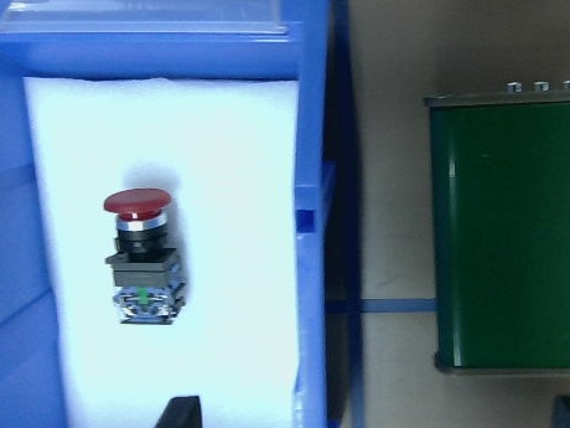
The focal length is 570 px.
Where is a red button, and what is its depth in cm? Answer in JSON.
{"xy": [138, 204], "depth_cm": 32.6}
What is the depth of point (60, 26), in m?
0.305
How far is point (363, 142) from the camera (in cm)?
37.4
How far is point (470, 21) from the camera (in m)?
0.355
